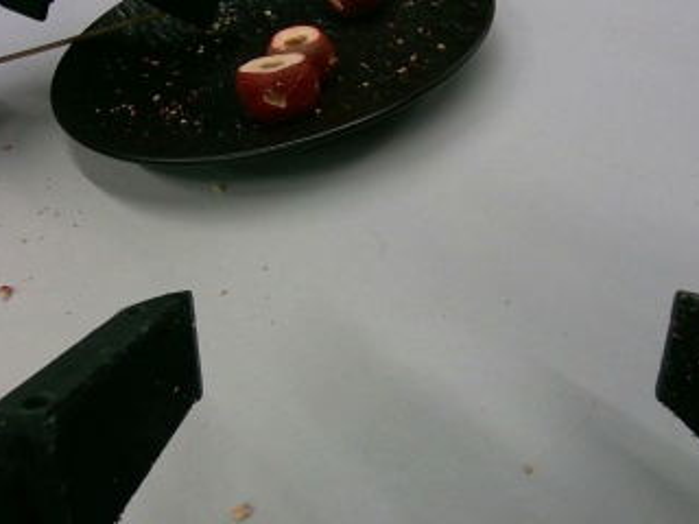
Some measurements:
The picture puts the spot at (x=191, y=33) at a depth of 0.259 meters.
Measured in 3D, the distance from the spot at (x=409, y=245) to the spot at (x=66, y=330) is 0.116 meters.
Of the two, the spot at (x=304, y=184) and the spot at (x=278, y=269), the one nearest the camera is the spot at (x=278, y=269).
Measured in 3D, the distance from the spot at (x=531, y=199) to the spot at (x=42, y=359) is 0.168 meters.
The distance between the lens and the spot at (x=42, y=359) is 0.156 meters.
